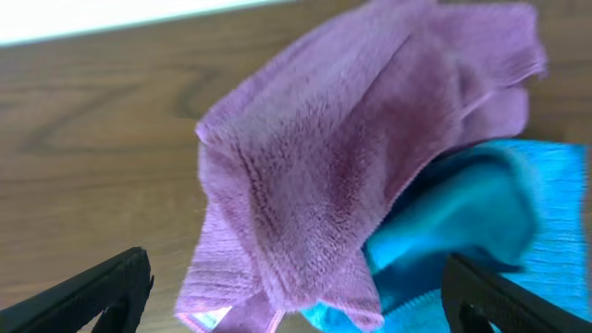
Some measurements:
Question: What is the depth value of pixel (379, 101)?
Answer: About 7.3 inches.

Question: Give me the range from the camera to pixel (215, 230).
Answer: About 8.2 inches.

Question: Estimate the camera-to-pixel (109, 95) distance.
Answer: About 10.6 inches.

